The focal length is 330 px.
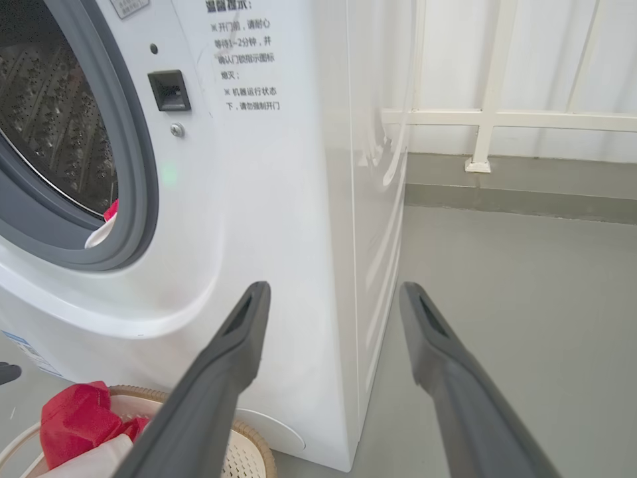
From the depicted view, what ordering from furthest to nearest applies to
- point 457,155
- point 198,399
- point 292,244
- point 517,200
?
point 457,155
point 517,200
point 292,244
point 198,399

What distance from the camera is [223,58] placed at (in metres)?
0.162

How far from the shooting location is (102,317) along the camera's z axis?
0.394 metres

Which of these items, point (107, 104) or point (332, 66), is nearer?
point (332, 66)

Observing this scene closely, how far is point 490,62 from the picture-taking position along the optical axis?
0.936 m

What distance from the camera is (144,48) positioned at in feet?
0.637

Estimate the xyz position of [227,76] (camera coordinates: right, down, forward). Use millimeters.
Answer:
(-45, -80, 166)

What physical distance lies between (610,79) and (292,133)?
1.207 metres

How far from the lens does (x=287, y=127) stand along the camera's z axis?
0.558 ft

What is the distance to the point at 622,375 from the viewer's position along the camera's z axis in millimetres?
511

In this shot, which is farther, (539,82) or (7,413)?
(539,82)

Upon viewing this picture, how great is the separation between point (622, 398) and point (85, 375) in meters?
0.884

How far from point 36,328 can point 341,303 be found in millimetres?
491

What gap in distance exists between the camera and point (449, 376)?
0.229 feet

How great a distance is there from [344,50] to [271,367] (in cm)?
26.5

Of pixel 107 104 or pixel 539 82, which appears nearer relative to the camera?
pixel 107 104

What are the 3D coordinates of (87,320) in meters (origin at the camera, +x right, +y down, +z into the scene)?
(-0.290, 0.102, 0.397)

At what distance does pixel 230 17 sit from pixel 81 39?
0.117 m

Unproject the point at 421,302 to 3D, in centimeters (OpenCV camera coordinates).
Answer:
(3.0, 1.9, 9.3)

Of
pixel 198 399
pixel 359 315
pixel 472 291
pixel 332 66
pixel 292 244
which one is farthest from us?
pixel 472 291

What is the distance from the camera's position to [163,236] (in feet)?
0.926

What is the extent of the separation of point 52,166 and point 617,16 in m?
1.374

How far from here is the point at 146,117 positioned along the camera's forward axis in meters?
0.220
